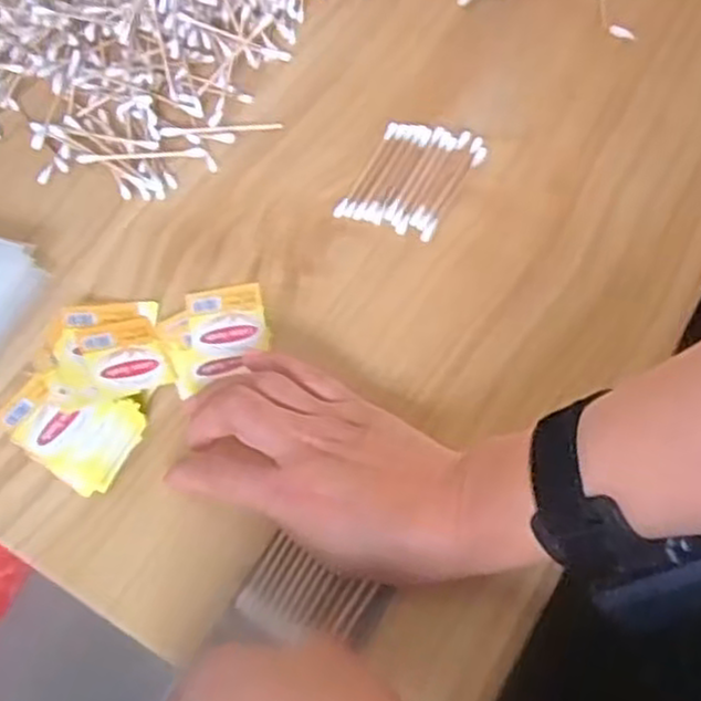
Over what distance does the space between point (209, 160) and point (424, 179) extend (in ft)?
0.408

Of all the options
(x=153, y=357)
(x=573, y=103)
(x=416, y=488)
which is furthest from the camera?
(x=573, y=103)

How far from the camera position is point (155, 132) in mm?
481

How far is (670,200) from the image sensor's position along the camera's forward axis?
44.7 centimetres

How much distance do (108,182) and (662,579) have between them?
35.4 cm

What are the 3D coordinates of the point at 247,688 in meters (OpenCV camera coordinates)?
(-0.034, 0.111, 0.265)

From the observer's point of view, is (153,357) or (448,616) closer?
(448,616)

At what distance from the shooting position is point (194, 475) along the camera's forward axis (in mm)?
360

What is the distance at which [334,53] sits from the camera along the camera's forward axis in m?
0.511

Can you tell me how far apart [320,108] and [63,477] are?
0.257 meters

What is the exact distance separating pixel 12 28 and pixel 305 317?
27.5 cm

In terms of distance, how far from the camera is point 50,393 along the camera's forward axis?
390 mm

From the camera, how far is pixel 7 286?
42.4 cm

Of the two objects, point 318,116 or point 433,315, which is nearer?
point 433,315

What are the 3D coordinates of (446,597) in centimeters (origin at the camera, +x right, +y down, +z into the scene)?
(4.1, 10.6, 34.6)

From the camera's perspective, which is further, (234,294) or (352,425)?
(234,294)

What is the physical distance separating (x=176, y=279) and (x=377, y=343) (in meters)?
0.116

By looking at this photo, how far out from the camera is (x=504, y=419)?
15.73 inches

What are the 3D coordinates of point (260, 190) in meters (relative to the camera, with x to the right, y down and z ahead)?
(-0.051, -0.091, 0.468)

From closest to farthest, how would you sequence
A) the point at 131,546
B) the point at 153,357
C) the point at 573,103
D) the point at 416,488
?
the point at 416,488 → the point at 131,546 → the point at 153,357 → the point at 573,103

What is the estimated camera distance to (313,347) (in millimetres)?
419

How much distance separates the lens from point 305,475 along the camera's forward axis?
1.103ft

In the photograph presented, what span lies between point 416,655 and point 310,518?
73 mm
